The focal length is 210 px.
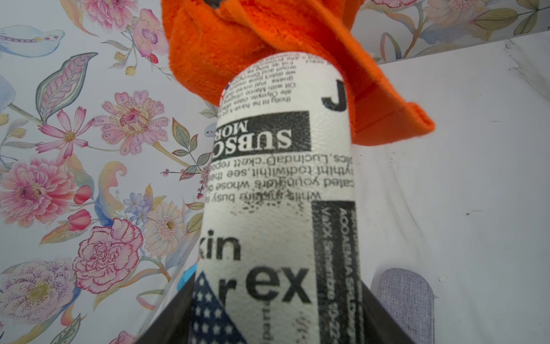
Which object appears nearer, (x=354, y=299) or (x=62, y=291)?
(x=354, y=299)

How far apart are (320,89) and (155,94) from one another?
22.66 inches

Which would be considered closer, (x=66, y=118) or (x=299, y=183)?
(x=299, y=183)

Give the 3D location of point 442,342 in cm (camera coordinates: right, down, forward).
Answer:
(19.6, 18.6, 25.6)

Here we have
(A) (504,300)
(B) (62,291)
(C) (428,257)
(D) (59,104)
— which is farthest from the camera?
(B) (62,291)

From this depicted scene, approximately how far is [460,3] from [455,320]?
1.870ft

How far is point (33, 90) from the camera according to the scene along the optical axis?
390 millimetres

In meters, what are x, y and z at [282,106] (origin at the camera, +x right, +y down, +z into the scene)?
(0.003, -0.024, 0.081)

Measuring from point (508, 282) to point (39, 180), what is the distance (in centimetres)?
75.6

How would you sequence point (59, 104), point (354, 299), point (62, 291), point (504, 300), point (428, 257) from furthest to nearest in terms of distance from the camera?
1. point (62, 291)
2. point (59, 104)
3. point (428, 257)
4. point (504, 300)
5. point (354, 299)

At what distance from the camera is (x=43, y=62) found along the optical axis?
39.4 cm

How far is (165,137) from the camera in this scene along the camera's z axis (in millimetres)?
561

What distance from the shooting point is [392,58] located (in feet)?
1.958

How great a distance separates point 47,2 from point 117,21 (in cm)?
10.7

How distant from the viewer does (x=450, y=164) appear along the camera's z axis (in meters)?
0.344

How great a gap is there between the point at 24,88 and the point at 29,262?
1.027ft

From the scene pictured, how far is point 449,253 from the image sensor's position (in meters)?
0.291

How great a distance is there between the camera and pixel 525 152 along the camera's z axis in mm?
299

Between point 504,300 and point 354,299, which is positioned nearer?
point 354,299

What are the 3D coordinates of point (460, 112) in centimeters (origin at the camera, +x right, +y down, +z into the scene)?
(33.4, -10.2, 37.7)

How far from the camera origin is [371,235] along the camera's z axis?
35.6 cm

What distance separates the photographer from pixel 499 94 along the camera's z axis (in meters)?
0.355

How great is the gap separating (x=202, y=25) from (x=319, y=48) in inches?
2.60
